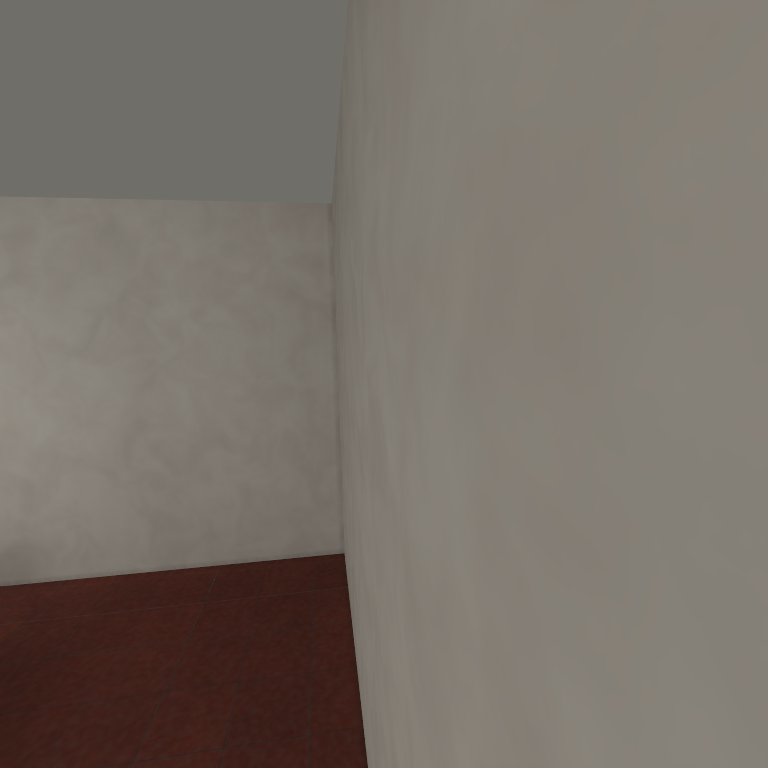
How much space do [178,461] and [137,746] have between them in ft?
7.083

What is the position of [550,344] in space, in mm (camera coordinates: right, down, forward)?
(109, -26, 277)

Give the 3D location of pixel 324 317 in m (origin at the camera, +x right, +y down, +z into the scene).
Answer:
(-0.563, -0.630, 4.016)

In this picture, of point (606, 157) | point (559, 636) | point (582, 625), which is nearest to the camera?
point (606, 157)

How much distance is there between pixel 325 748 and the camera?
2.244 meters

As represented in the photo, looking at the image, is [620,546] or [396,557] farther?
[396,557]

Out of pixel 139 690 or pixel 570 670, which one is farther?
pixel 139 690

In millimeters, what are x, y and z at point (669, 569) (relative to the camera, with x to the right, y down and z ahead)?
(126, 82, 188)

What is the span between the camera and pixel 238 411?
13.088 feet

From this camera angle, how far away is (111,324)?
3752 mm

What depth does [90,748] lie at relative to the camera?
7.469 feet

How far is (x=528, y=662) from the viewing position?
0.327 meters

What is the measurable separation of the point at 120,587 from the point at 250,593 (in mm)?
1209

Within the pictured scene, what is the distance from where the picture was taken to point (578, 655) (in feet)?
0.853

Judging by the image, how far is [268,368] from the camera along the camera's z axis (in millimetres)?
3989

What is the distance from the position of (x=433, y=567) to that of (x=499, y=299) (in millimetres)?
428

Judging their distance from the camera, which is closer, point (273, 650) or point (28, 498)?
point (273, 650)

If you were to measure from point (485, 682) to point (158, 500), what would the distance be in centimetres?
425.1

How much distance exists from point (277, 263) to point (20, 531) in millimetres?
3347

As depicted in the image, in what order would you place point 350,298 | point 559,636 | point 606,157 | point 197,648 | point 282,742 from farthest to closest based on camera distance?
point 197,648
point 282,742
point 350,298
point 559,636
point 606,157

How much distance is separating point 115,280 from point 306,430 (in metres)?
2.137

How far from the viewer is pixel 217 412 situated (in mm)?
3962

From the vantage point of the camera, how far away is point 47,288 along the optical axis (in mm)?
3649
